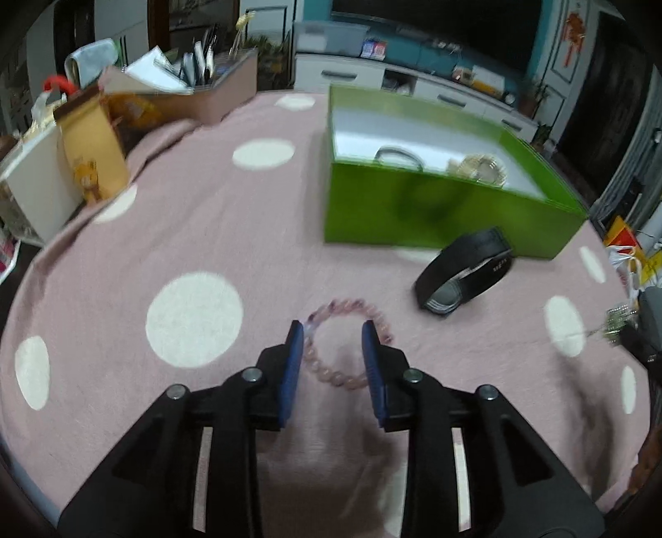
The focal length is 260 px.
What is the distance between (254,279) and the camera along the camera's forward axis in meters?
0.170

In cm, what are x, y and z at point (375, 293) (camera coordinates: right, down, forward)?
(3.1, 2.1, 17.3)

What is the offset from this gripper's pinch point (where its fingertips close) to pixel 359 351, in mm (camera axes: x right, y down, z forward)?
(18, 19, 16)

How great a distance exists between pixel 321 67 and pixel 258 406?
6.077 feet

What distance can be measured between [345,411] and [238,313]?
0.089 metres

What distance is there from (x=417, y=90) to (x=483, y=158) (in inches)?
64.15

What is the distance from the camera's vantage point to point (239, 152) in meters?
0.271

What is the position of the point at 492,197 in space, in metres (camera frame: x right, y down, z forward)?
(0.116, -0.047, 0.152)

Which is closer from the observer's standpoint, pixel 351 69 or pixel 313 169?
pixel 313 169

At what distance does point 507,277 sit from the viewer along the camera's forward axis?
194mm

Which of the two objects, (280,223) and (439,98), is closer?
(280,223)

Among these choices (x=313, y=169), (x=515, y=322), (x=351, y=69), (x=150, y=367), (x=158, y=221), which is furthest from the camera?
(x=351, y=69)

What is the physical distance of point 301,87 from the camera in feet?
4.783

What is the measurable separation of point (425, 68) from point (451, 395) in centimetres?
220.7

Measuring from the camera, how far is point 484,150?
0.319 m

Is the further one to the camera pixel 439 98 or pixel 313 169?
pixel 439 98

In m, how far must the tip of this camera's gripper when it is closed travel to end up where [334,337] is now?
0.023

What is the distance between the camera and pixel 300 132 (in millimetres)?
313

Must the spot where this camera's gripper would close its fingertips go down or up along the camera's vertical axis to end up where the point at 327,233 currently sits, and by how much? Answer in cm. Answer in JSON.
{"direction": "up", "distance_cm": 5.6}

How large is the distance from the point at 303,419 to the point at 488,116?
2.210 meters

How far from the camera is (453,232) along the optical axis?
0.185 m

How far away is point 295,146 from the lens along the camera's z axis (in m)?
0.287

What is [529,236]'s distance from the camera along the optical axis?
0.186 meters

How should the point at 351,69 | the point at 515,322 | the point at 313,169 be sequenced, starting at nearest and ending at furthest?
the point at 515,322, the point at 313,169, the point at 351,69

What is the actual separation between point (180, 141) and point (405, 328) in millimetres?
365

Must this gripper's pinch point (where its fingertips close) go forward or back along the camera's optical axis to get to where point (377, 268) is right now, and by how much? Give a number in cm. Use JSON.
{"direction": "forward", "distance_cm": 5.6}

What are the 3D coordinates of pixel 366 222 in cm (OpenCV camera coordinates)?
(2.5, -2.8, 17.7)
